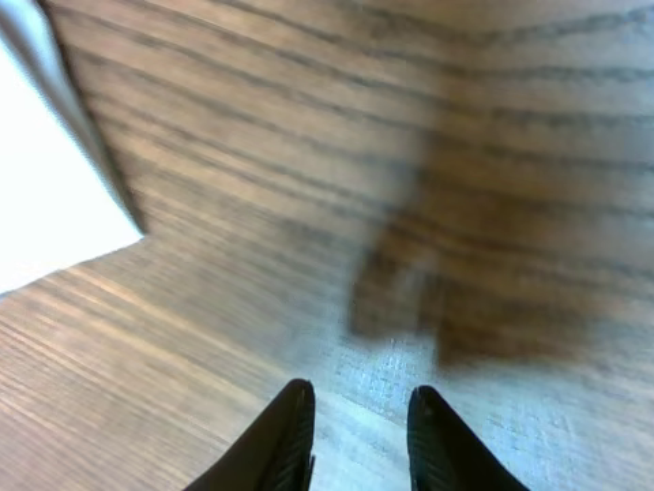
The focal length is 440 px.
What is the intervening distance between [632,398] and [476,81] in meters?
0.072

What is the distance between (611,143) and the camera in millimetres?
75

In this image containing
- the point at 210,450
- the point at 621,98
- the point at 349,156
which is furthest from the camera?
the point at 210,450

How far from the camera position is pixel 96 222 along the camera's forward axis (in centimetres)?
11.5

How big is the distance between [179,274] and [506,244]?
84mm

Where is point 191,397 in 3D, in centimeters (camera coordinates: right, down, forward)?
(-4.0, 4.5, 13.4)

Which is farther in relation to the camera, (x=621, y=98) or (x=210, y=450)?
(x=210, y=450)

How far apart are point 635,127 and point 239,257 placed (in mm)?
89

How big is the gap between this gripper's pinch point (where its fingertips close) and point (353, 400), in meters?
0.018

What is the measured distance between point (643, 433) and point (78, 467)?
0.590 feet

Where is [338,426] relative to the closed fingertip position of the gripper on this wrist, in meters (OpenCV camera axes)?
(-0.004, 0.014, 0.021)

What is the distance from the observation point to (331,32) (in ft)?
0.293

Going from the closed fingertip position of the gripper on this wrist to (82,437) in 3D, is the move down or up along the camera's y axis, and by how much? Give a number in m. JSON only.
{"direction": "down", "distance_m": 0.033}

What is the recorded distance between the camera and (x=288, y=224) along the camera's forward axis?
10.5cm

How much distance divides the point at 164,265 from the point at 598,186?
10.6 centimetres

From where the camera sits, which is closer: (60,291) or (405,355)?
(405,355)

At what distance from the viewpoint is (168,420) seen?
0.462ft

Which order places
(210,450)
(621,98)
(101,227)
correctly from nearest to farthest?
(621,98)
(101,227)
(210,450)

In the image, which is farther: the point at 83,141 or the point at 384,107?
the point at 83,141

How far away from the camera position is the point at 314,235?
0.103 m

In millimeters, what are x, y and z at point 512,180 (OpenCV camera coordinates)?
(36, -13, 83)

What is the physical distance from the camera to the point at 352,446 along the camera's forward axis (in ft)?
0.382

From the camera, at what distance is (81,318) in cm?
14.3

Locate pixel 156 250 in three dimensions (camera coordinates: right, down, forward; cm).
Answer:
(-4.6, 0.1, 12.3)

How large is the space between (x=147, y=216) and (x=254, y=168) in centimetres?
3.6

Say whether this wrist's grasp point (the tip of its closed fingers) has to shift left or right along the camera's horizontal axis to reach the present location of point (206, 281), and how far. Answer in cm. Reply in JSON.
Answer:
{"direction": "left", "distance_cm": 3.9}

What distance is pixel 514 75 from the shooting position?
0.078 metres
